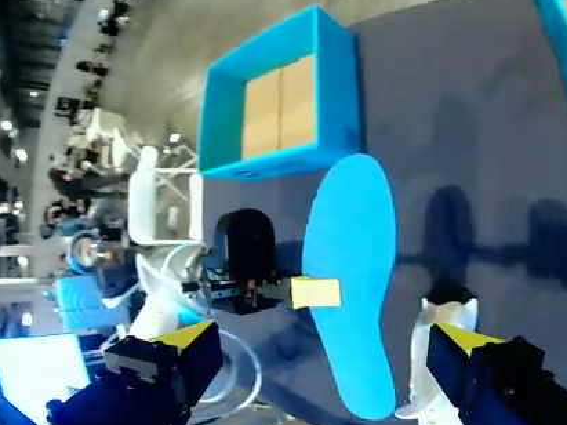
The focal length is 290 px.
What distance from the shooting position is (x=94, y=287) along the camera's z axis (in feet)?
8.274

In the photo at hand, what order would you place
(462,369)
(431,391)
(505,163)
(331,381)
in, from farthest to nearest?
(331,381), (505,163), (431,391), (462,369)

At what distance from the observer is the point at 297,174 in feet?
2.139

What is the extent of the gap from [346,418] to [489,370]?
0.649 m

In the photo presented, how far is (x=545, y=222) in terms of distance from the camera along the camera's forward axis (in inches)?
11.95

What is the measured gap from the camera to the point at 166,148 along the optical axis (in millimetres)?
3018

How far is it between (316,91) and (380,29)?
255mm

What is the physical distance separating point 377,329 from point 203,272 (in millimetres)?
216

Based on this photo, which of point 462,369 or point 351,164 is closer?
point 462,369

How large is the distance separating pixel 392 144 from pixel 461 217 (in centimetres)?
18.3

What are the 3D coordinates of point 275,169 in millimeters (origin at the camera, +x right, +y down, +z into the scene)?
(-18, -92, 610)

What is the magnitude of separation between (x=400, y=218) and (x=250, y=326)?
0.517 meters

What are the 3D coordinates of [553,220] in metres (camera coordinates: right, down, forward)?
(0.399, 0.008, 0.293)

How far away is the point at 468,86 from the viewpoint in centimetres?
39.1

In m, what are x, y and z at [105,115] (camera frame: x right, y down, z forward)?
(-1.718, -0.911, 2.274)

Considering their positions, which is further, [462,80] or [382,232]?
[462,80]

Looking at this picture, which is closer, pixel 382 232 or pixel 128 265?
pixel 382 232

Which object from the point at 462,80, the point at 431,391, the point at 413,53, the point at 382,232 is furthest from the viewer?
the point at 413,53

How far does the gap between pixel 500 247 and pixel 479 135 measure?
186 mm

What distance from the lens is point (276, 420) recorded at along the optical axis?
1.600m

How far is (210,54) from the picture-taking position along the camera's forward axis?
2549 millimetres

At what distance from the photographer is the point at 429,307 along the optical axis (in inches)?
14.07

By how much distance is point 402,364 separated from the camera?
0.459 meters
